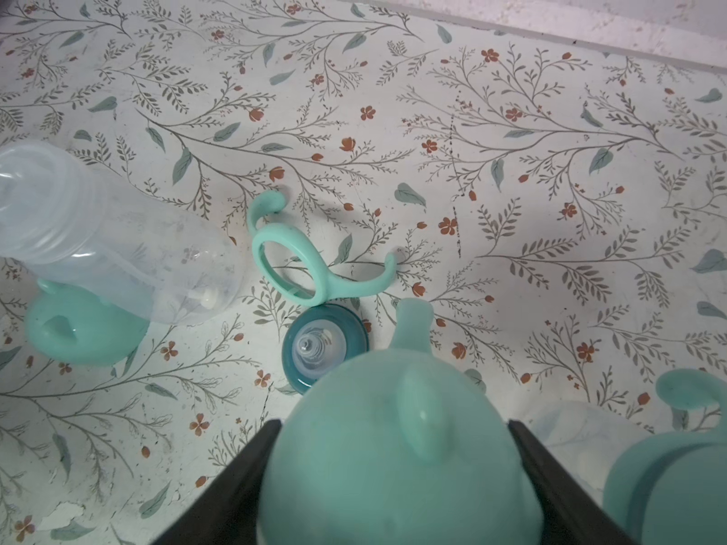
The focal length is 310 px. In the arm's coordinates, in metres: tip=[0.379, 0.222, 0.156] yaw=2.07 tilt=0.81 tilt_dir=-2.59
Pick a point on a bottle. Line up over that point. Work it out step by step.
Bottle: pixel (93, 235)
Spot straight below the gripper: (396, 441)
Gap right in the picture ≈ -0.149 m
Gap up in the picture ≈ 0.078 m
Picture right, in the arm's axes = (cos(yaw), sin(yaw)) = (cos(2.07), sin(2.07)) = (-0.479, 0.878)
Picture up, in the arm's axes = (-sin(yaw), cos(yaw)) = (-0.878, -0.479)
Move = gap right · picture right + gap up · picture up = -0.149 · (-0.479, 0.878) + 0.078 · (-0.878, -0.479) = (0.003, -0.168) m
Target = tip + move = (0.379, 0.222) + (0.003, -0.168) = (0.382, 0.054) m
Length of the move = √(0.003² + (-0.168)²) = 0.168 m
Lined up before the move (within 0.02 m)? 0.168 ≥ 0.02, so no
